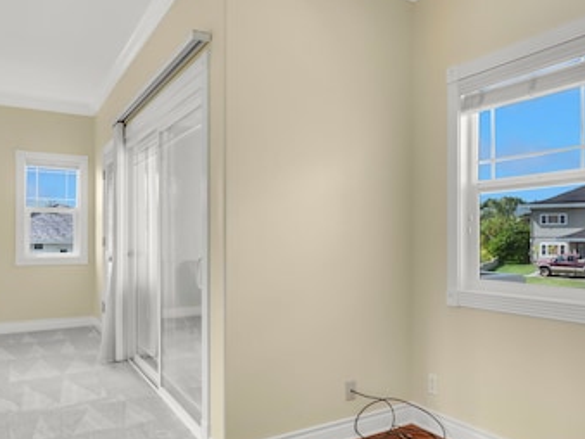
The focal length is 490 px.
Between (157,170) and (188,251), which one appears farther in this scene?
(157,170)

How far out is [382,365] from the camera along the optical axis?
2.93 m

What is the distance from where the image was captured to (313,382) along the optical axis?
8.83 feet

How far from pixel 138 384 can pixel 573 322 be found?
330 centimetres

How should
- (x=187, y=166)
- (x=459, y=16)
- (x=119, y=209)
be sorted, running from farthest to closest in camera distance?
1. (x=119, y=209)
2. (x=187, y=166)
3. (x=459, y=16)

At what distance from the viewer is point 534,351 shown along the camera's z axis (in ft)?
7.40

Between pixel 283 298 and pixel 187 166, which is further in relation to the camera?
pixel 187 166

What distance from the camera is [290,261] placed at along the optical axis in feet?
8.76

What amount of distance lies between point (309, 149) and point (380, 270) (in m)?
0.84

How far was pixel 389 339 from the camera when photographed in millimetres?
2954

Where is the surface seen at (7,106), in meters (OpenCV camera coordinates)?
(-3.29, -1.31, 6.45)

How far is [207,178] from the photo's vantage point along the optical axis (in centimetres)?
271

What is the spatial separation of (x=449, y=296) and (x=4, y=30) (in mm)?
4048

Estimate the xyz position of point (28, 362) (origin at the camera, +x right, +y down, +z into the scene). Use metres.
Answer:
(-2.38, 1.33, 4.87)

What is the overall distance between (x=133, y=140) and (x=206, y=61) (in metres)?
1.97

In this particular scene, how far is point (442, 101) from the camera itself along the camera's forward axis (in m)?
2.85

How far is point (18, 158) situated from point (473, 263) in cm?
576

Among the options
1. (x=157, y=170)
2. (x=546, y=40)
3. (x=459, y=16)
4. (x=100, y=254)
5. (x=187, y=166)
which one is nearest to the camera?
(x=546, y=40)

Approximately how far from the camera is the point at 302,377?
8.75 ft

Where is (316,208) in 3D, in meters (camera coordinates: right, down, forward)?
(0.15, -0.06, 2.76)

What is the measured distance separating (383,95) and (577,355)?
5.99 ft

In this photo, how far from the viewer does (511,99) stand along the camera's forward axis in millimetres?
2429

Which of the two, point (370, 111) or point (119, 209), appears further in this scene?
point (119, 209)
